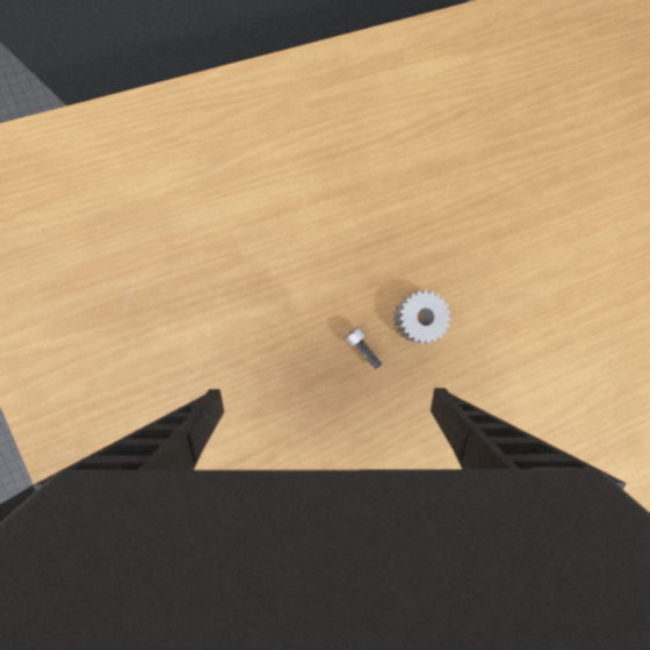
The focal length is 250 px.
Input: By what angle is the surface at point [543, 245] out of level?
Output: 0 degrees
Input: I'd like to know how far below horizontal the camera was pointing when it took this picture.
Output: 84 degrees
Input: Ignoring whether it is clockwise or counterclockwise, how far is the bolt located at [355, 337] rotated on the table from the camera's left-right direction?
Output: 51 degrees
